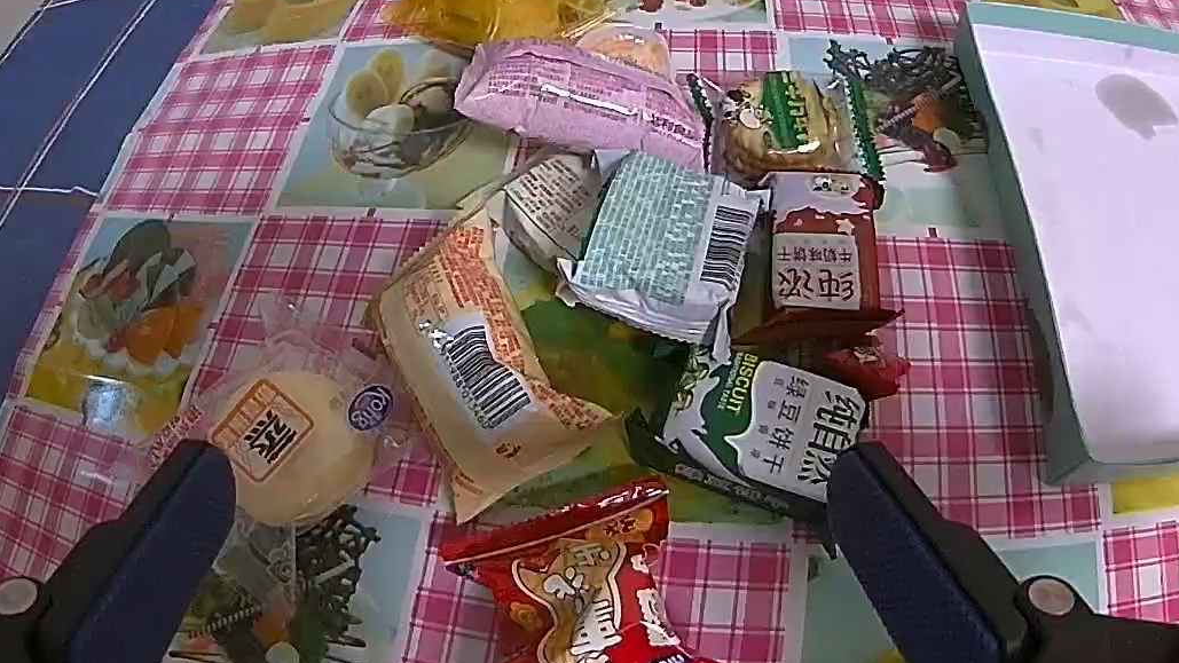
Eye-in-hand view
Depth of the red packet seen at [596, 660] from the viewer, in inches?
Maybe 6.2in.
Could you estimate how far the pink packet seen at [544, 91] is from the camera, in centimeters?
26.4cm, roughly.
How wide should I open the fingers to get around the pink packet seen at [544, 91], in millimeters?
Best guess: 39mm.
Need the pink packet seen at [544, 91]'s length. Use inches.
Looks like 3.8in.
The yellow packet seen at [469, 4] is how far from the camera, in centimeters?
About 33.0cm from the camera.
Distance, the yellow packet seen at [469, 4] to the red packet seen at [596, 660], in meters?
They're about 0.287m apart.
